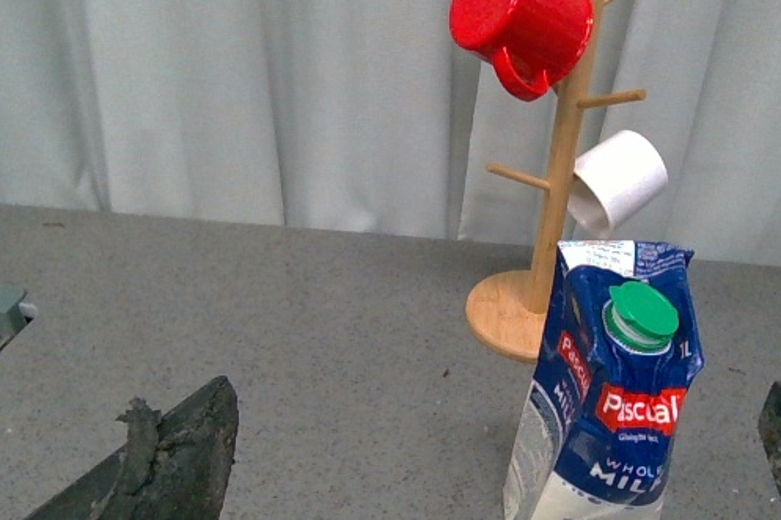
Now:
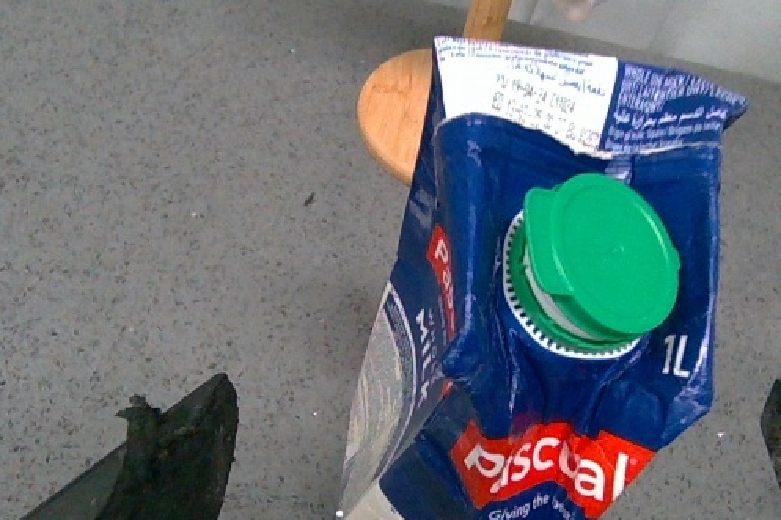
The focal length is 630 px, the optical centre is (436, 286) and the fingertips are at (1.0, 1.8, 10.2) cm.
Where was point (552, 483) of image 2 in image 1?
[645, 427]
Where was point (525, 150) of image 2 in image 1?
[603, 277]
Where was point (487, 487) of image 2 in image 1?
[616, 417]
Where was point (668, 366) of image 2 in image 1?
[683, 354]
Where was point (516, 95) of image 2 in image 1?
[595, 257]
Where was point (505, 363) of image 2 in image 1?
[614, 358]
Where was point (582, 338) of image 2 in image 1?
[644, 344]
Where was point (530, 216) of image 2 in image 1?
[612, 294]
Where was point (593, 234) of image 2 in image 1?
[638, 299]
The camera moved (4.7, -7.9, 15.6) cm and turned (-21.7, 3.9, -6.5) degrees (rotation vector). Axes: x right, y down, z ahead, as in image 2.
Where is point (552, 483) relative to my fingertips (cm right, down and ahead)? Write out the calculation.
Match in image 1: (645, 427)
Lens distortion: small
Without the rotation = (645, 427) rotated by (21.7, -3.9, 6.5) degrees = (592, 205)
Disparity in y = 205 - 483 = -278 px
Pixels from centre = 205 - 286 = -81 px
Depth = (focal length × move down - pixels from centre × move ahead) / disparity = (630 × (-7.9) - (-81) × 15.6) / (-278) = (-4977 - (-1263.6)) / (-278) = -3713.4 / (-278) = 13.4 cm
Right of the camera = (x - centre x) × depth / focal length = (552 - 436) × 13.4 / 630 = 2.5 cm
Down from the camera = (y - centre y) × depth / focal length = (483 - 286) × 13.4 / 630 = 4.2 cm
Offset = (right, down, depth) - fingertips = (2.5, 4.2, 13.4) - (1.0, 1.8, 10.2) = (1.5, 2.4, 3.2) cm
Between the fingers? no
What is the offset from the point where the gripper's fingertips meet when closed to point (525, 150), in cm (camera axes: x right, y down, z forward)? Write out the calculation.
Match in image 1: (603, 277)
Lens distortion: small
Without the rotation = (603, 277) rotated by (21.7, -3.9, 6.5) degrees = (582, 46)
Disparity in y = 46 - 150 = -104 px
Pixels from centre = 46 - 286 = -240 px
Depth = (focal length × move down - pixels from centre × move ahead) / disparity = (630 × (-7.9) - (-240) × 15.6) / (-104) = (-4977 - (-3744)) / (-104) = -1233 / (-104) = 11.9 cm
Right of the camera = (x - centre x) × depth / focal length = (525 - 436) × 11.9 / 630 = 1.7 cm
Down from the camera = (y - centre y) × depth / focal length = (150 - 286) × 11.9 / 630 = -2.6 cm
Offset = (right, down, depth) - fingertips = (1.7, -2.6, 11.9) - (1.0, 1.8, 10.2) = (0.7, -4.4, 1.7) cm
Between the fingers? no
